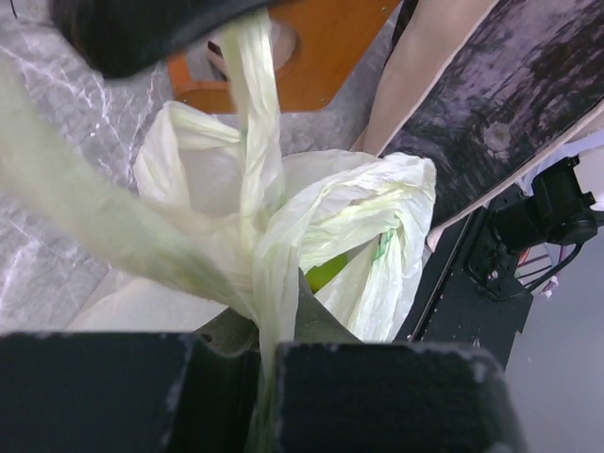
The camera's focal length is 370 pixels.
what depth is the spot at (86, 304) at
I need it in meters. About 0.302 meters
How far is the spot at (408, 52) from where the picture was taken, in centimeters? About 37.3 centimeters
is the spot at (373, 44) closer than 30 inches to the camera Yes
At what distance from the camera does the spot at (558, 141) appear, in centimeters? About 30.4 centimeters
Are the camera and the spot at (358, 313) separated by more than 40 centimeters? No
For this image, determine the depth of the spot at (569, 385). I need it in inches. About 18.6 inches
